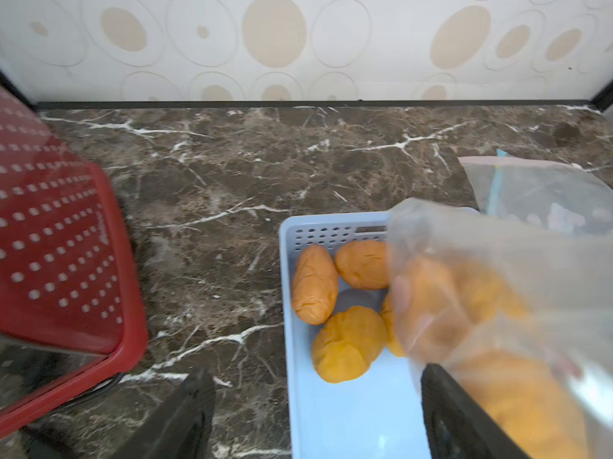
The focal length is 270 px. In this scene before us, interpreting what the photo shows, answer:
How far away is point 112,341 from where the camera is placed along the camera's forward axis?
271 mm

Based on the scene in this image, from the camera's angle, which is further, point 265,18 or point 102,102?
point 102,102

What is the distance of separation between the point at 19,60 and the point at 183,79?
0.229 metres

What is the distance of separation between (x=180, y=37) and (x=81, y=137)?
0.213 meters

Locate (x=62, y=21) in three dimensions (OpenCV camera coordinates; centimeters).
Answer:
(-34.4, -27.7, 39.9)

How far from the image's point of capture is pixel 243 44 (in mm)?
453

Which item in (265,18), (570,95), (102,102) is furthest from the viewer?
(570,95)

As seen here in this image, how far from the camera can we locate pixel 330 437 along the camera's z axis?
11.60 inches

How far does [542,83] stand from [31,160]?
86.4cm

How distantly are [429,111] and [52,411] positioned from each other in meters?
0.679

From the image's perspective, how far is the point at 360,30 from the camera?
1.485ft

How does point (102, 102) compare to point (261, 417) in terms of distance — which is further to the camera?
point (102, 102)

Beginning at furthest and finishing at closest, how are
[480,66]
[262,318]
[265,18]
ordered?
1. [480,66]
2. [265,18]
3. [262,318]

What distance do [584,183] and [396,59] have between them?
395 mm

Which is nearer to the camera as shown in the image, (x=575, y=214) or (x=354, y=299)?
(x=354, y=299)

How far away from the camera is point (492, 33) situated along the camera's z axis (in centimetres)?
47.6

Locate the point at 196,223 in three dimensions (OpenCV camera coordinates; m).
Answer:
(-0.153, -0.009, 0.395)

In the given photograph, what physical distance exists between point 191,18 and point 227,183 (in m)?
0.236

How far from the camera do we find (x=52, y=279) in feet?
0.717

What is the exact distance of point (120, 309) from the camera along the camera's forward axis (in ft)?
0.952

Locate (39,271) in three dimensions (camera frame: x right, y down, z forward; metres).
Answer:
(-0.194, 0.029, 0.210)

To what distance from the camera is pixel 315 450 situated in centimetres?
28.9

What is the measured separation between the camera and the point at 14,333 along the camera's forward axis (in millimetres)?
188
